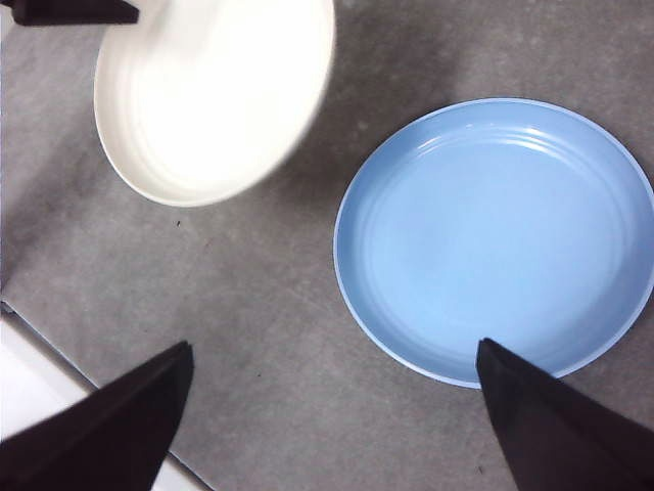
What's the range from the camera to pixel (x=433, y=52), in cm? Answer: 39.5 cm.
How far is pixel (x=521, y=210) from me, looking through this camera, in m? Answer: 0.315 m.
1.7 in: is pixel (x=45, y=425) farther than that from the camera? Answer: Yes.
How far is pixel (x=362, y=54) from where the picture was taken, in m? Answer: 0.422 m.
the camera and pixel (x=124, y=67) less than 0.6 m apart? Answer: Yes.
